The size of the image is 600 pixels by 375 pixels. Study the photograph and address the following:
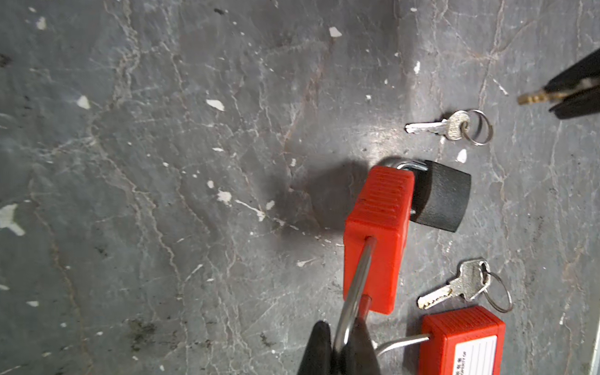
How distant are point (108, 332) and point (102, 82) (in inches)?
3.66

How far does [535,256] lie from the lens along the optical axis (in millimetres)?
198

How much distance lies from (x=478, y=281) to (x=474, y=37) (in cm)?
13.6

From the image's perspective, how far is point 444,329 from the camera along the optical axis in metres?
0.168

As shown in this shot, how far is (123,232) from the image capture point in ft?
0.444

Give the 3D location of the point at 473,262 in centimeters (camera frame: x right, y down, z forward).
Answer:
(10.7, 4.3, 18.2)

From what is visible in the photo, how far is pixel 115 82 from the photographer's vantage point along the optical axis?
12.5 centimetres

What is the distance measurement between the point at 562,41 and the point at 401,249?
0.179m

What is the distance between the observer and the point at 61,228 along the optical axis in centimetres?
13.0

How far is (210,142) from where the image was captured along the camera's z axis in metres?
0.136

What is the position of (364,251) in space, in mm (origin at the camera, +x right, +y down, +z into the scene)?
(22, 20, 103)

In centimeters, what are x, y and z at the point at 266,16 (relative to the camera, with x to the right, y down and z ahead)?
(-1.4, -6.9, 13.2)

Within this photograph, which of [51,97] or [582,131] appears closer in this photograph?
[51,97]

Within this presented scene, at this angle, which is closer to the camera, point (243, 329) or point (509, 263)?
point (243, 329)

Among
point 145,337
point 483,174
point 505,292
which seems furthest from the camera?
point 505,292

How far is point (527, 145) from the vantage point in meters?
0.179

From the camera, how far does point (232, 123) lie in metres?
0.137

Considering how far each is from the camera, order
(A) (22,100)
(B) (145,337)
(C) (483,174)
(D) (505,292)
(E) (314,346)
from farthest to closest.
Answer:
(D) (505,292)
(C) (483,174)
(B) (145,337)
(A) (22,100)
(E) (314,346)

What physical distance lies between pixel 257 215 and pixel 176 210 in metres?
0.033

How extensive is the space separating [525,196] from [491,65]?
8.3cm

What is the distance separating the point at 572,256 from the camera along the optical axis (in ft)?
0.684

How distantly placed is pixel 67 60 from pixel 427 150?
160 mm

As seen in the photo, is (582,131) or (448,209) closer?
(448,209)
